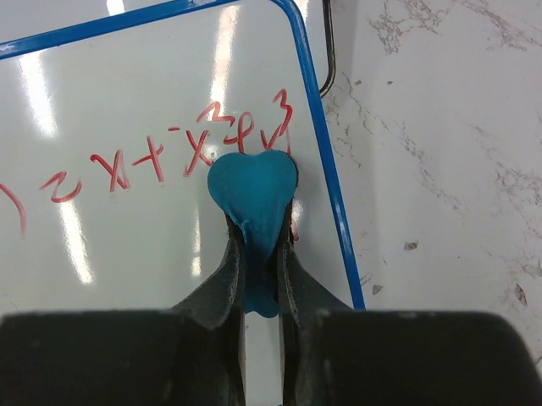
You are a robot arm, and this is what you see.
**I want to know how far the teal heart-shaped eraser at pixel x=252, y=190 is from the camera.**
135 mm

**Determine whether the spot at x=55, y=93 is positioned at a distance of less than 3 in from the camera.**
No

